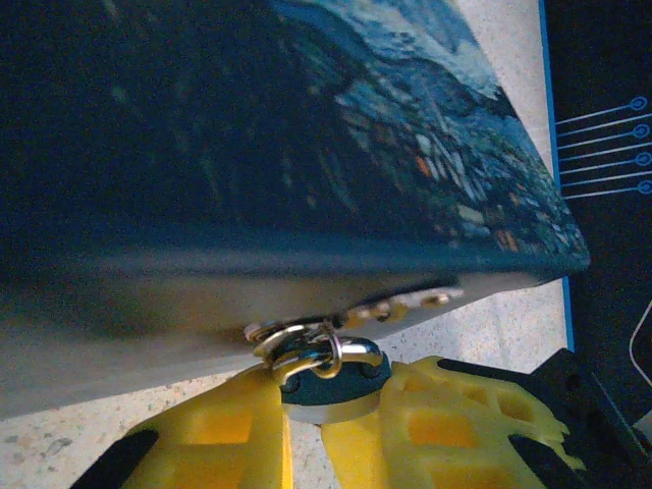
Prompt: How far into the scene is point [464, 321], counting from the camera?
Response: 0.300 metres

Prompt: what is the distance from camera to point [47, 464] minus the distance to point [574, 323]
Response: -0.456 metres

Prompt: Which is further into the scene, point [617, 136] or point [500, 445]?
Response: Point [617, 136]

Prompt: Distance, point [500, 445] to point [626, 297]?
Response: 0.599 metres

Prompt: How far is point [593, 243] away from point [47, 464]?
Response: 0.635 metres

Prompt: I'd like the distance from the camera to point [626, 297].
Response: 0.525 metres

